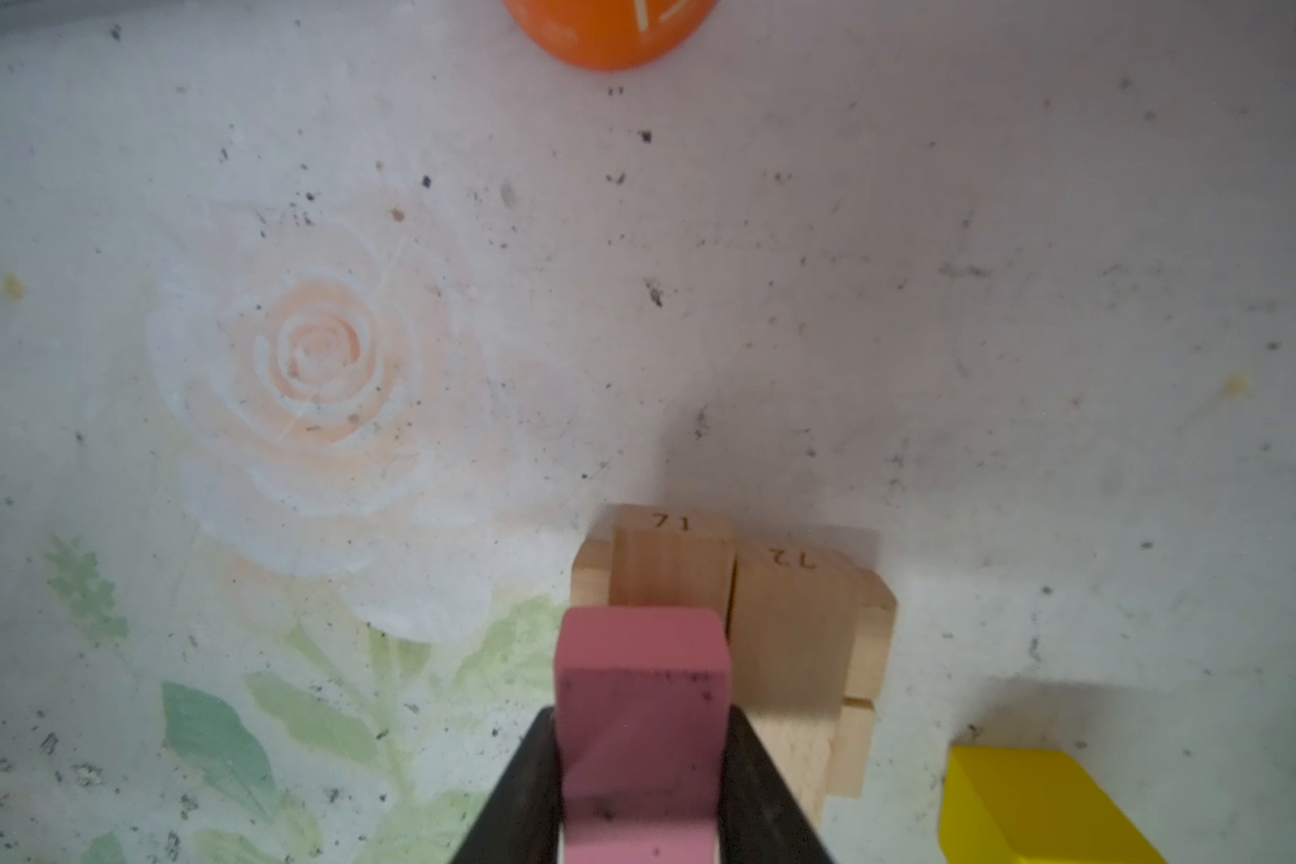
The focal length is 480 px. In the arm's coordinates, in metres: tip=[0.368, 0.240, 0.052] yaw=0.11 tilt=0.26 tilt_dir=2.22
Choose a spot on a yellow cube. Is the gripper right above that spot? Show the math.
Yellow cube: pixel (1028, 811)
Where the gripper would land: (632, 734)
Offset right in the image ≈ 0.090 m
Offset up in the image ≈ -0.030 m
Image right, in the arm's axes = (cos(yaw), sin(yaw)) = (cos(0.11), sin(0.11)) = (0.994, 0.110)
Image up, in the arm's axes = (-sin(yaw), cos(yaw)) = (-0.110, 0.994)
Move = offset right × image right + offset up × image up = 0.090 × (0.994, 0.110) + (-0.030) × (-0.110, 0.994) = (0.093, -0.020) m
Target = tip + move = (0.368, 0.240) + (0.093, -0.020) = (0.461, 0.220) m
Distance to move = √(0.093² + (-0.020)²) = 0.095 m
Lined up (within 0.02 m)? 0.095 ≥ 0.02, so no
